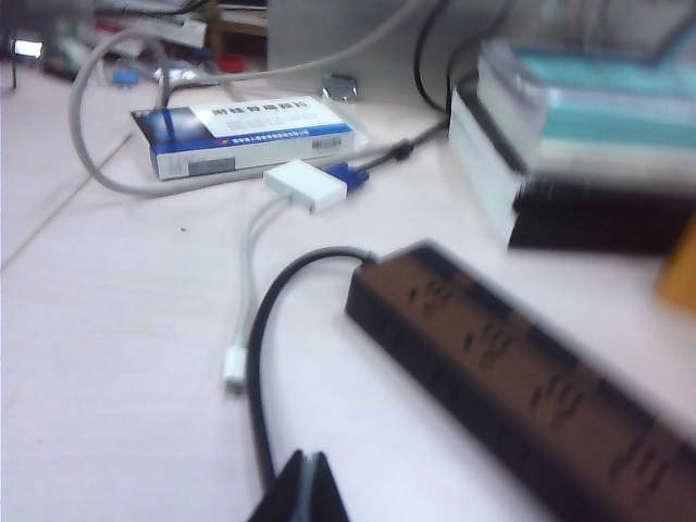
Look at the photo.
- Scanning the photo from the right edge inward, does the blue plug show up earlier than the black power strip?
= no
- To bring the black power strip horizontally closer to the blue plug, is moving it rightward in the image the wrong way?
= yes
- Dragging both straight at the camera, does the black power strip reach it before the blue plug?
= yes
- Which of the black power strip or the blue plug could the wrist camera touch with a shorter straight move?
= the black power strip
